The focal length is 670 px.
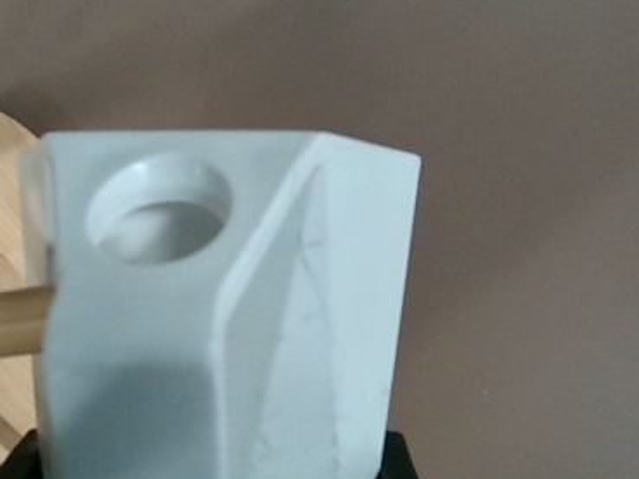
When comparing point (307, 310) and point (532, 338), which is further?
point (532, 338)

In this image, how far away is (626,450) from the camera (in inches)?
21.75

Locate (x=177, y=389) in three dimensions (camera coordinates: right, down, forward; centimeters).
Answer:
(-2.0, 2.1, 9.5)

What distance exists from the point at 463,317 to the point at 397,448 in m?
0.331

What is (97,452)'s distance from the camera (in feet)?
0.322

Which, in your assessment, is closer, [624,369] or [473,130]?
[473,130]

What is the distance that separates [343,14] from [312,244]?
0.297m

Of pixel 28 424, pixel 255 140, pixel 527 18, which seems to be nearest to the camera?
pixel 255 140

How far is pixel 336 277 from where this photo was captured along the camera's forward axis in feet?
0.417

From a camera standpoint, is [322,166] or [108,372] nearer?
[108,372]

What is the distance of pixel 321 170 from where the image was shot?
0.118 meters

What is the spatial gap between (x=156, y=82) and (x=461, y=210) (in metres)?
0.211

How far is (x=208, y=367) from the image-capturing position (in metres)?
0.094

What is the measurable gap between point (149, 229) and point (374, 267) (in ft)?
0.155

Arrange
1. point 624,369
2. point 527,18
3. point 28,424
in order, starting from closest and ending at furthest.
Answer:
1. point 28,424
2. point 527,18
3. point 624,369

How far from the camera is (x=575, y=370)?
515mm

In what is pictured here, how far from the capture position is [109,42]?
1.133 feet

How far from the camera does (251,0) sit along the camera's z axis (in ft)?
1.204

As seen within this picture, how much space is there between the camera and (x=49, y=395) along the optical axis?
0.094m

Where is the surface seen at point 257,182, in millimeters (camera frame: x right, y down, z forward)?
(-11, -10, 111)

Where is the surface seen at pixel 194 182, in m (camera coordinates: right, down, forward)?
(-0.022, -0.010, 0.115)

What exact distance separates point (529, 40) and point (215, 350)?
1.301 feet

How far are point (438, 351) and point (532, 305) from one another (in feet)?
0.251
